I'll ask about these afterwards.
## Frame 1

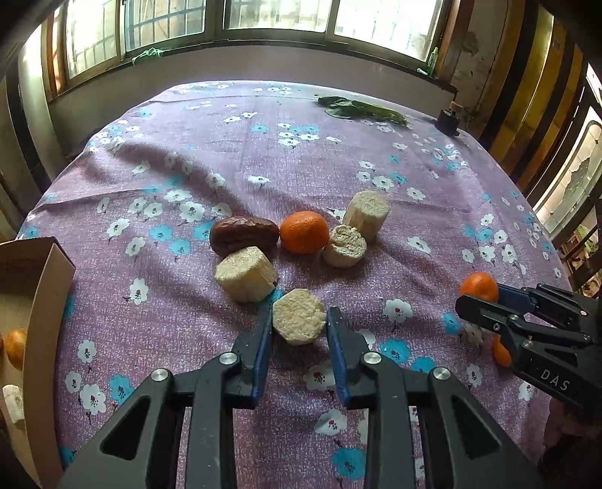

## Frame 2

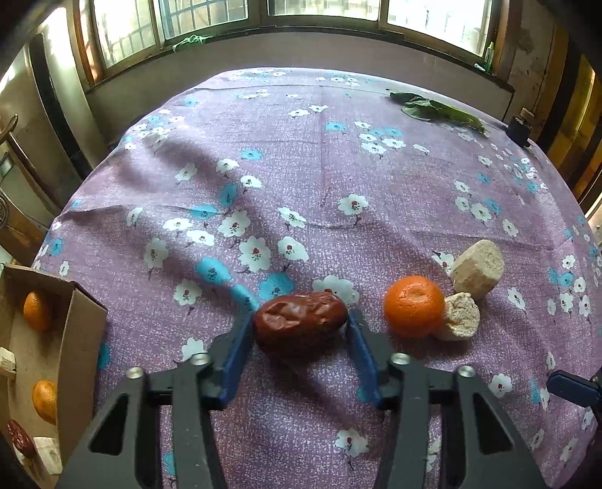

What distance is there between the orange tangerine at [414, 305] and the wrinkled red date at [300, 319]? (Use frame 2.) 58 millimetres
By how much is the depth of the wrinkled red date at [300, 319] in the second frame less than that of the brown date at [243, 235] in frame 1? 54 millimetres
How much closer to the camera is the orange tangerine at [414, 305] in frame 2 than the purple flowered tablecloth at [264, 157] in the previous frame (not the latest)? 143 millimetres
